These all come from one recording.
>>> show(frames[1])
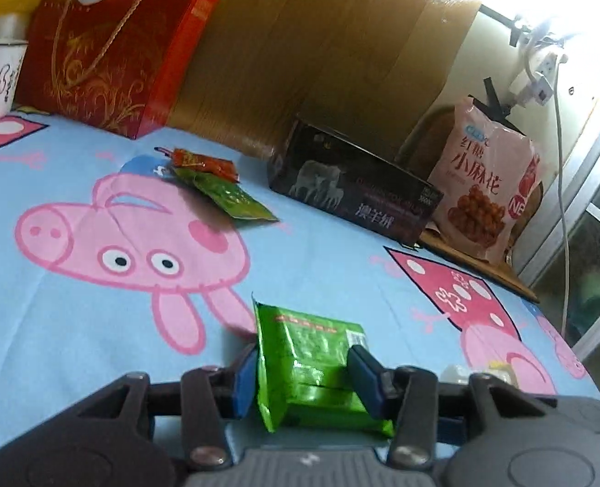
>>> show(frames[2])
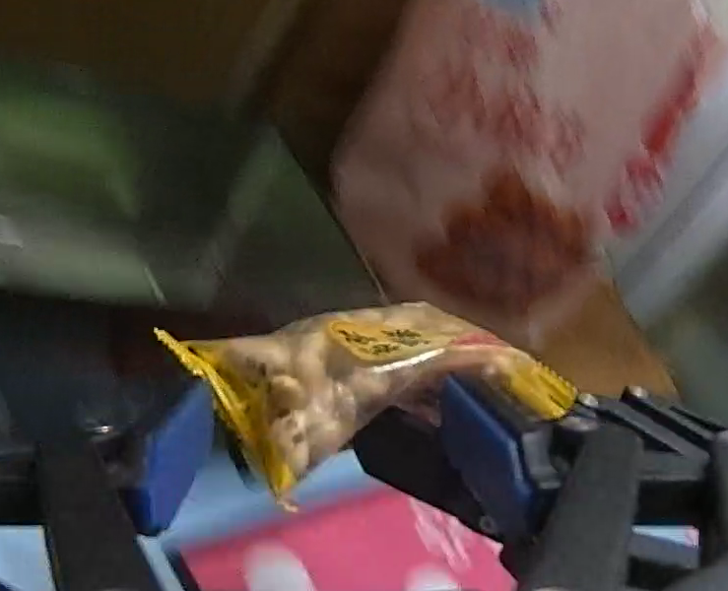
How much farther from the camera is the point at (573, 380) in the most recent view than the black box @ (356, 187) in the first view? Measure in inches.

2.5 in

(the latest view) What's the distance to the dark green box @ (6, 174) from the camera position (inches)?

9.0 in

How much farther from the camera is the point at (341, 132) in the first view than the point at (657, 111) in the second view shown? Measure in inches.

5.3 in

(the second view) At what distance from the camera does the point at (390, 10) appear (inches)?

14.5 in

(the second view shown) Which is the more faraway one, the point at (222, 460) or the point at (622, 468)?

the point at (222, 460)

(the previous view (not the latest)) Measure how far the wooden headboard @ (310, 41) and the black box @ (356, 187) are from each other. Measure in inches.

9.4 in

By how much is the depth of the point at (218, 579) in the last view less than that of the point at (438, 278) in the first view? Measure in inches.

5.5 in

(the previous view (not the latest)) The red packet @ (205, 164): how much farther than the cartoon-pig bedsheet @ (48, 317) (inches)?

8.0 in

